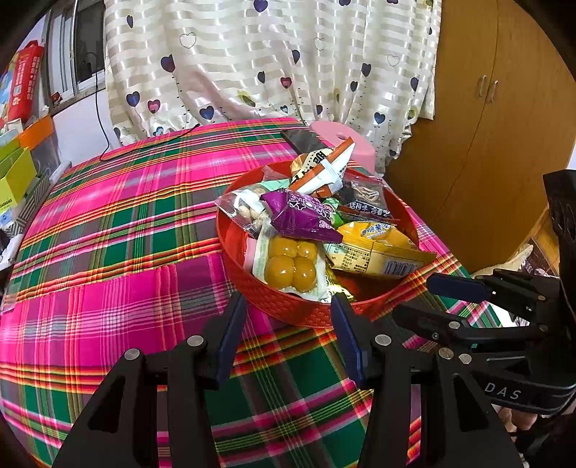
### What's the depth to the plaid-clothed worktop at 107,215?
approximately 27.3 cm

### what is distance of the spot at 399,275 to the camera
approximately 17.1 cm

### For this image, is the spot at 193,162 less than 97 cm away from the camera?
yes

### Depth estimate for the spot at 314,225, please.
approximately 17.7 cm

